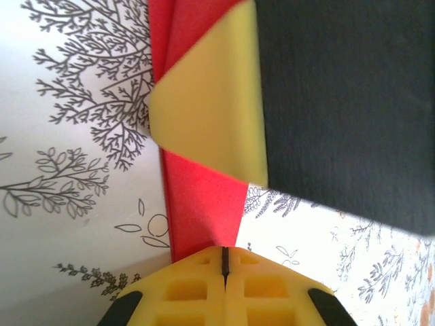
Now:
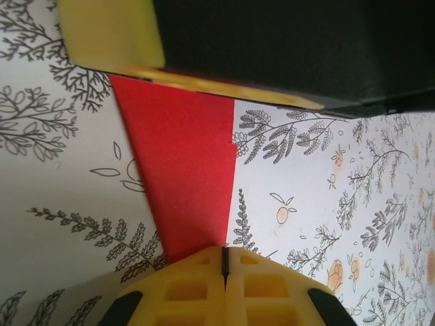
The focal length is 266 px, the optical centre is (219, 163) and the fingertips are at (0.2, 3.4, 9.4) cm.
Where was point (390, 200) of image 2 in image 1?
[388, 251]
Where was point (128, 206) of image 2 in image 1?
[144, 261]
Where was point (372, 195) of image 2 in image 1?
[371, 247]
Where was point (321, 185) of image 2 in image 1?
[324, 237]
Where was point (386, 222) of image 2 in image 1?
[383, 273]
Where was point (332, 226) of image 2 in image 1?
[332, 278]
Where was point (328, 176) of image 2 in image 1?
[331, 228]
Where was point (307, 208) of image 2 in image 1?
[309, 260]
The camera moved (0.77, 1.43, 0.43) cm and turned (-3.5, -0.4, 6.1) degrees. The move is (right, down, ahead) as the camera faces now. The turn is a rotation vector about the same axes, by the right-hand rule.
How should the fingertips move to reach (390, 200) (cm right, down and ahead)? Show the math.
Same point in image 1: (388, 251)
Lens distortion: small
With the camera's turn undone = (388, 251) rotated by (3.5, 0.4, -6.1) degrees = (395, 216)
Parallax in y = 216 − 200 = 16 px
Pixels from centre = 216 − 163 = 53 px
Depth = (focal length × move down − pixels from centre × move ahead) / parallax = (266 × 1.43 − 53 × 0.43) / 16 = (380.38 − 22.79) / 16 = 357.59 / 16 = 22.3 cm
Right of the camera ≈ 14.5 cm
Down from the camera ≈ 3.2 cm
From the fingertips = (right, down, depth) − fingertips = (14.5, 3.2, 22.3) − (0.2, 3.4, 9.4) = (14.3, -0.2, 12.9) cm
Between the fingers? no
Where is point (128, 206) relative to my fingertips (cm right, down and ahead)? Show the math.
Same point in image 1: (144, 261)
Lens distortion: small
With the camera's turn undone = (144, 261) rotated by (3.5, 0.4, -6.1) degrees = (157, 250)
Parallax in y = 250 − 206 = 44 px
Pixels from centre = 250 − 163 = 87 px
Depth = (focal length × move down − pixels from centre × move ahead) / parallax = (266 × 1.43 − 87 × 0.43) / 44 = (380.38 − 37.41) / 44 = 342.97 / 44 = 7.8 cm
Right of the camera = (x − centre x) × depth / focal length = (128 − 219) × 7.8 / 266 = -2.7 cm
Down from the camera = (y − centre y) × depth / focal length = (206 − 163) × 7.8 / 266 = 1.3 cm
From the fingertips = (right, down, depth) − fingertips = (-2.7, 1.3, 7.8) − (0.2, 3.4, 9.4) = (-2.9, -2.1, -1.6) cm
Between the fingers? no
